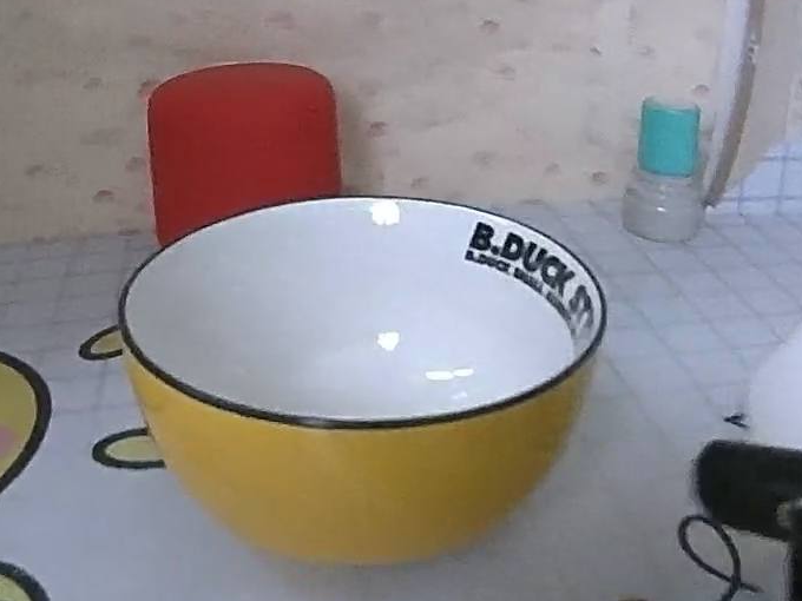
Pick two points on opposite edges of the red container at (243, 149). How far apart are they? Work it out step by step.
Physical size ≈ 7.6 cm
Edge pixels: (149, 165), (339, 117)
Apparent size = √((339 − 149)² + (165 − 117)²) = 196 px
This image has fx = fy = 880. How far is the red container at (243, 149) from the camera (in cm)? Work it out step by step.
Depth = focal length × physical size / apparent size = 880 × 7.6 / 196 = 34.1 cm
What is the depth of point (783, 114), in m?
0.365
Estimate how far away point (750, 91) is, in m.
0.360
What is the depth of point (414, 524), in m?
0.171
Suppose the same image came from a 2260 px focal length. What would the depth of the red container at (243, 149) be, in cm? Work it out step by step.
Depth = focal length × physical size / apparent size = 2260 × 7.6 / 196 = 87.6 cm
